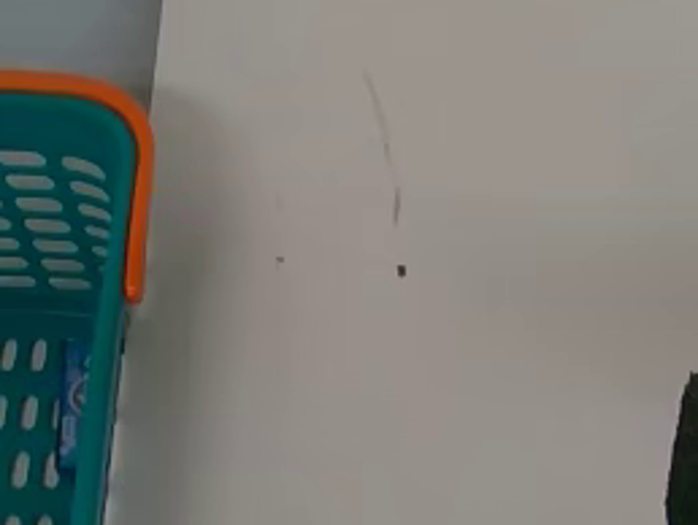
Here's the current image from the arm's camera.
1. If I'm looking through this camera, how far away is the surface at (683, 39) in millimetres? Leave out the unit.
568
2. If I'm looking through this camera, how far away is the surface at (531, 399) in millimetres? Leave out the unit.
470
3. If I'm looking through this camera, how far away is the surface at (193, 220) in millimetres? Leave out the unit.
516
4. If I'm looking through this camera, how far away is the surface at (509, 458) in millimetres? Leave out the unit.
457
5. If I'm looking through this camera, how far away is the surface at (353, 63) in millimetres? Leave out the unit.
561
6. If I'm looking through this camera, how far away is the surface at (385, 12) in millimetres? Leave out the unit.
578
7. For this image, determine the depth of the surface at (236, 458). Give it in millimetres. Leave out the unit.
458
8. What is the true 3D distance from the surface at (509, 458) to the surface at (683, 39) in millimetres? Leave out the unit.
258
